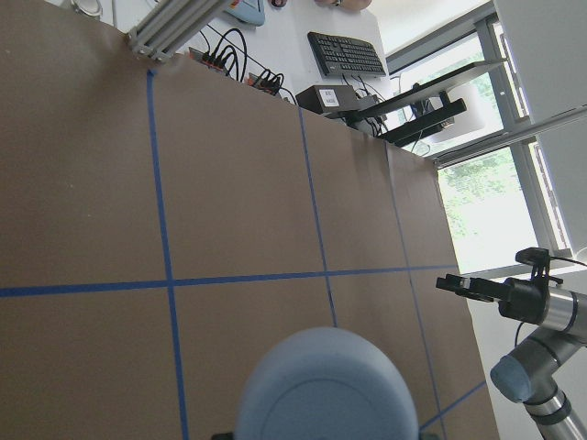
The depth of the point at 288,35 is 1.194m.
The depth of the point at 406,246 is 1.242m.
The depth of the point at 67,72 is 0.599m.
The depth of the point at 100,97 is 0.628m.
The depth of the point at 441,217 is 1.496m.
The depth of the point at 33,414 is 0.470m.
